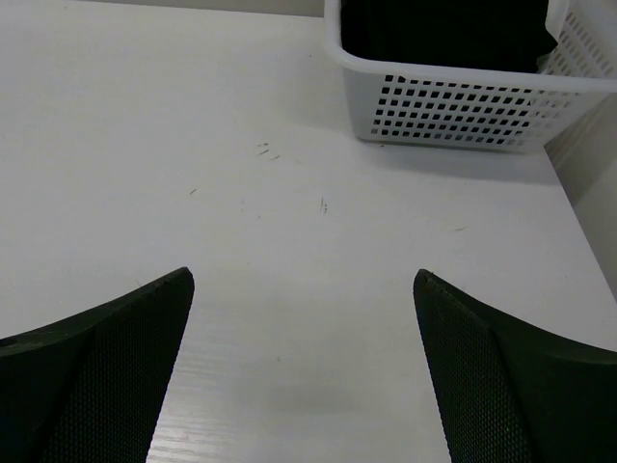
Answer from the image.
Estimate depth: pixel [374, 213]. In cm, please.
32.9 cm
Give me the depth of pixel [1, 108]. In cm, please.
39.1 cm
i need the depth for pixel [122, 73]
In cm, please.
43.7 cm
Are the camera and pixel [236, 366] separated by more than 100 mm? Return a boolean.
true
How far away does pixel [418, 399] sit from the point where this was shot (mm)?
240 mm
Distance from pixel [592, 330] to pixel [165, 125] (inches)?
16.4 in
